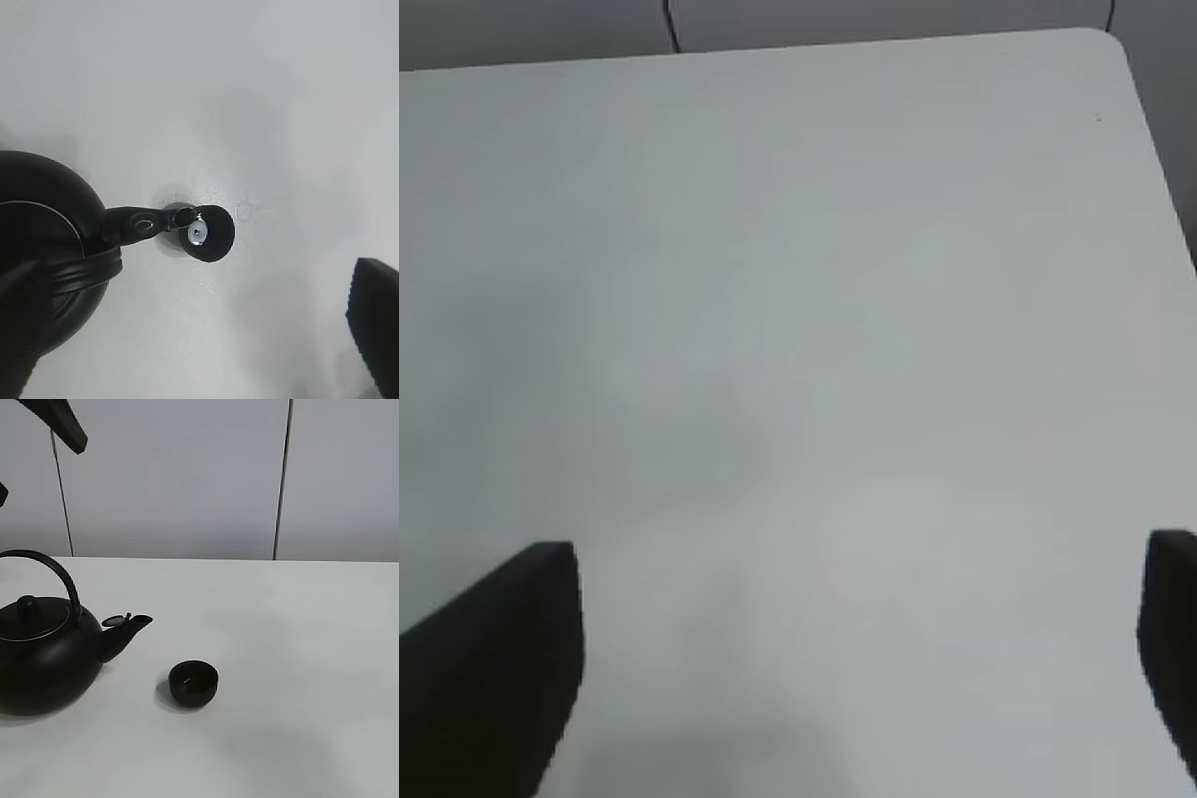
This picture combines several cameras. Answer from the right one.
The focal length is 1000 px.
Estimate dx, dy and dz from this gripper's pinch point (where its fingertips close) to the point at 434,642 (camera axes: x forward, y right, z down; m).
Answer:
(-0.026, -0.042, -0.009)

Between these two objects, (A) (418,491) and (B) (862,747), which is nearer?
(B) (862,747)

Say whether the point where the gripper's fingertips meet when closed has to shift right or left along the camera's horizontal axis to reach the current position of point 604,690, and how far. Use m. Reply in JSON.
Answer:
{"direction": "left", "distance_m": 0.090}

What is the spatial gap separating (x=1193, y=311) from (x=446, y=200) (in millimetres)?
390

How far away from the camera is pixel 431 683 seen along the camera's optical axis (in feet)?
0.279

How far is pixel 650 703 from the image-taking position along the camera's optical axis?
0.421 meters

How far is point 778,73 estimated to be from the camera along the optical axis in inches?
22.53

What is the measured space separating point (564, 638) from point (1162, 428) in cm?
40.0

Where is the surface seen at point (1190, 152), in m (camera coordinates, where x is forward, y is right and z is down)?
(0.735, 0.290, -0.182)

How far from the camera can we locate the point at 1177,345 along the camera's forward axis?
482 mm

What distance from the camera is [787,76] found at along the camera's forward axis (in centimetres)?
57.1

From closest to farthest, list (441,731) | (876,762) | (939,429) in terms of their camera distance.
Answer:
(441,731), (876,762), (939,429)

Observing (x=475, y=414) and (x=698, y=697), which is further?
(x=475, y=414)

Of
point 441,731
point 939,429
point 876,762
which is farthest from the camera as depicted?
point 939,429

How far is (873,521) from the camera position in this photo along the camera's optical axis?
452 millimetres

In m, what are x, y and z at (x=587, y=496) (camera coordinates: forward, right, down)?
(0.466, -0.097, 0.045)

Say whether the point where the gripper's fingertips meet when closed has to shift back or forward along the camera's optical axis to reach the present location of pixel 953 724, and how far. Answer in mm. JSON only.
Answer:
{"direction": "forward", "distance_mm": 287}

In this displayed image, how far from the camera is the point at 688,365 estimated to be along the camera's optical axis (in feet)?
1.619

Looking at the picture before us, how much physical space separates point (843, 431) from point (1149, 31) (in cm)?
34.3

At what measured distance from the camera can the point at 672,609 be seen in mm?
440

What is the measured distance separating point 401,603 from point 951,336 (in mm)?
279

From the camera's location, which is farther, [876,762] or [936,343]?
[936,343]

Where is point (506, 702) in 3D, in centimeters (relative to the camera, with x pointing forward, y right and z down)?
(9.9, -2.8, 2.9)

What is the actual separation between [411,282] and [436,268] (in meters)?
0.014

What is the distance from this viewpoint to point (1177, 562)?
0.107m

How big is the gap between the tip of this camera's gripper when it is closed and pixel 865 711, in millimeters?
311

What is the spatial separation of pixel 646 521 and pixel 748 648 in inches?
3.00
